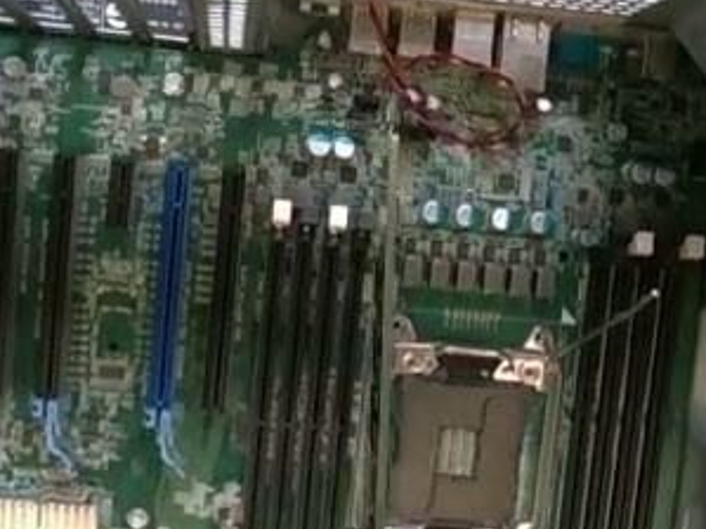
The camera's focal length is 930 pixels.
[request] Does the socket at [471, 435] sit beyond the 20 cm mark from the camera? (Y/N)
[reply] Y
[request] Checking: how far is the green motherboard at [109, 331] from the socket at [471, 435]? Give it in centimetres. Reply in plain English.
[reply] roughly 14.4 cm
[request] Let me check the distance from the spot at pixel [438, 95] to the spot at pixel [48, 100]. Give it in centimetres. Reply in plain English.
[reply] About 14.4 cm.
